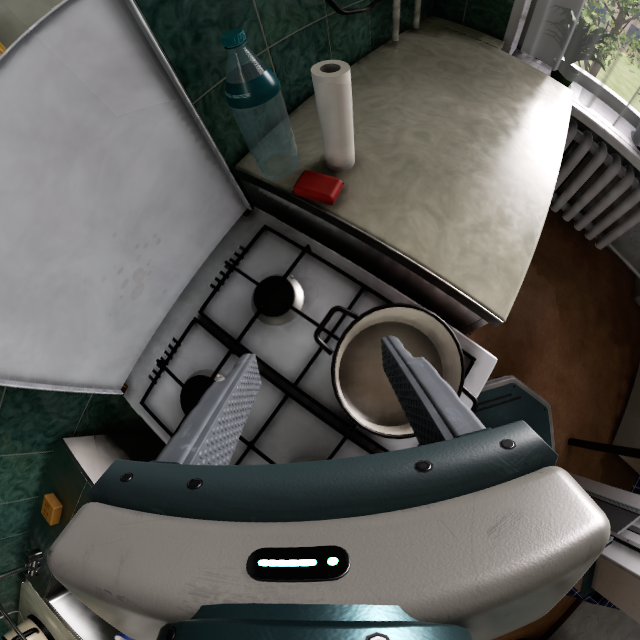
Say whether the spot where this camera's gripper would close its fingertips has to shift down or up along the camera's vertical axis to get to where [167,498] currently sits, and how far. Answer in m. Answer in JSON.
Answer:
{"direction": "down", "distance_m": 0.017}

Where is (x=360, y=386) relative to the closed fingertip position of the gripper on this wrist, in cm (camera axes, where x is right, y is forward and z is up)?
(6.3, 25.0, -7.4)

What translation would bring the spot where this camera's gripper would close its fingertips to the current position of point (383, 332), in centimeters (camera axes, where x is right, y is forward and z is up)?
(10.1, 26.5, 0.9)

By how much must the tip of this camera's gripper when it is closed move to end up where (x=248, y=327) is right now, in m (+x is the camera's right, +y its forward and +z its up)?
(-0.122, 0.298, 0.016)

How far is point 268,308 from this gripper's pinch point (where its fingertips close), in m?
0.330

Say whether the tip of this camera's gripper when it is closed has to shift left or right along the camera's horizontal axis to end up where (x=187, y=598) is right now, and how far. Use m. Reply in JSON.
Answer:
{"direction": "left", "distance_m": 0.023}

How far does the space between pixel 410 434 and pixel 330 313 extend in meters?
0.188

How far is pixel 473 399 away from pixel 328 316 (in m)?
0.226

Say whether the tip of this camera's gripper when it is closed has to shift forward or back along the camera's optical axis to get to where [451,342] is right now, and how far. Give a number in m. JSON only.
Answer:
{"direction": "forward", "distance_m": 0.168}

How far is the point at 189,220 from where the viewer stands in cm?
46.1

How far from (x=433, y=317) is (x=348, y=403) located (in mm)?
183

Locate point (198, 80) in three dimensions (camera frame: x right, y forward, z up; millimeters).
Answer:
(-213, 380, 420)

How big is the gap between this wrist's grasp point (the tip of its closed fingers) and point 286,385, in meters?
0.320

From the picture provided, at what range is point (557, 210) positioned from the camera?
48.72 inches

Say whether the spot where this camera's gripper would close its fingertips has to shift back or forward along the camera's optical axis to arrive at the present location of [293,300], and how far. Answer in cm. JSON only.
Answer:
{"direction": "forward", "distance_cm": 31.2}

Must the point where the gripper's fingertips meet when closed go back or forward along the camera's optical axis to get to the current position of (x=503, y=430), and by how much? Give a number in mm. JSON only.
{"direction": "back", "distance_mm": 137}

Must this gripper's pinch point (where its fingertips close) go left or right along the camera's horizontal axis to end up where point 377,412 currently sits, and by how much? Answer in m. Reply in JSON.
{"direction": "right", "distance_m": 0.089}

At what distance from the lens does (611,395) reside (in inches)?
42.79

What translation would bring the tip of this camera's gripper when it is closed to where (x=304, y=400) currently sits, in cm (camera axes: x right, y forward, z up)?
(-2.6, 29.4, -10.8)

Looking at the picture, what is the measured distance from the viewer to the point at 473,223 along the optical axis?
19.68 inches
